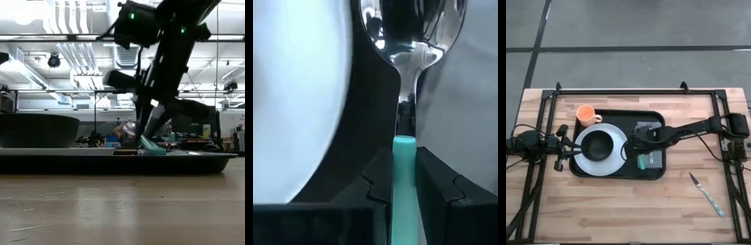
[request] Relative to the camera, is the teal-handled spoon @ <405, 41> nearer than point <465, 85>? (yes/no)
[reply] yes
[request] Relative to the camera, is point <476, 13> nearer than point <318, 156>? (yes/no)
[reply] yes
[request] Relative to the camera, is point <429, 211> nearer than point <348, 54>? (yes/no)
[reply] yes
